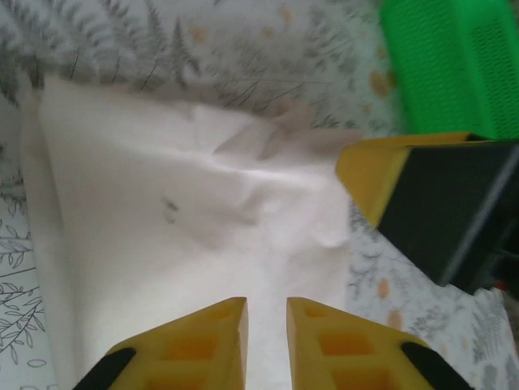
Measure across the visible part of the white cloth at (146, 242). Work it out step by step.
Actual span: about 20.4 cm
Edge pixels: (32, 231), (348, 262)
Span in the image = sqrt((348 - 32)^2 + (262 - 231)^2) = 318 px
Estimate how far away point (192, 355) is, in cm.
7.3
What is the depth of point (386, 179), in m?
0.12
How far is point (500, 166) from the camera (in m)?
0.10
